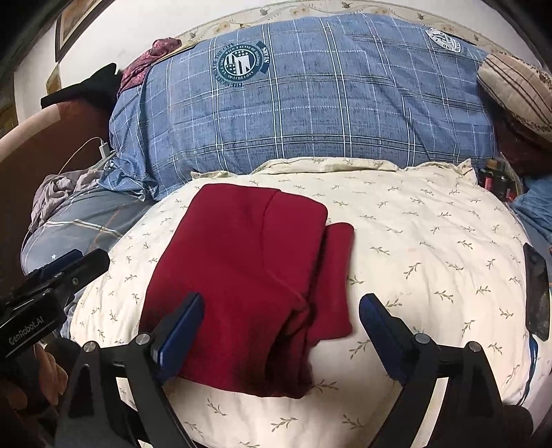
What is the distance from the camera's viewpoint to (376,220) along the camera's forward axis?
0.288 meters

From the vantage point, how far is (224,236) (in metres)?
0.231

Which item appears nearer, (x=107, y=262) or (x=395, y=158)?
(x=107, y=262)

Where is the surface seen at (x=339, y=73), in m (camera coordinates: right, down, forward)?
(0.139, -0.368, 0.366)

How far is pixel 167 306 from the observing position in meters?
0.182

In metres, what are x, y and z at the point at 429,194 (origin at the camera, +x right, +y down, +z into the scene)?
(0.278, -0.073, 0.315)

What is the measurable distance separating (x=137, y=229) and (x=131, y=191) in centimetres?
19.2

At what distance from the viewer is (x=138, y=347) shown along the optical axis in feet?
0.204

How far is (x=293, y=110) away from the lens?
0.427m

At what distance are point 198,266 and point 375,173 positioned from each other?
38.3cm

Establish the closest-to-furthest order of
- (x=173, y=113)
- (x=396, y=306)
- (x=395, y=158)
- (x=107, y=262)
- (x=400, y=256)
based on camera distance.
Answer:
(x=107, y=262), (x=396, y=306), (x=400, y=256), (x=395, y=158), (x=173, y=113)

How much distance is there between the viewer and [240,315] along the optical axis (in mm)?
165

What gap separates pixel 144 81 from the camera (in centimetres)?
43.6

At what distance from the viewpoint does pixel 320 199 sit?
0.359 meters

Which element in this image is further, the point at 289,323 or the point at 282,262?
the point at 282,262

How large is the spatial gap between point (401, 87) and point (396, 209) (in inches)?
12.46

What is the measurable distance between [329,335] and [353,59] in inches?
21.20
